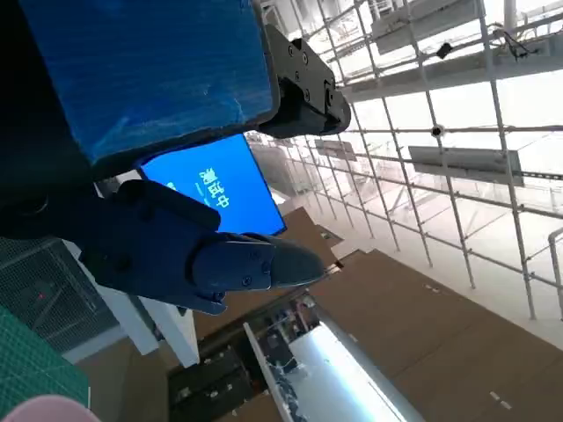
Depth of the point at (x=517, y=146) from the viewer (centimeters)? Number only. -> 260.3
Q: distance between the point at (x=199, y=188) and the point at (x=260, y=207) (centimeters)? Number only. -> 21.2
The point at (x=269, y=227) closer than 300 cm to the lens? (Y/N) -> Y
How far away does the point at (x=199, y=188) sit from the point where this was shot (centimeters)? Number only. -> 109.9
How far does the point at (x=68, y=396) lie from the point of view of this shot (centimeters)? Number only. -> 45.1
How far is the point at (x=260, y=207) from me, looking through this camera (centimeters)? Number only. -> 116.6
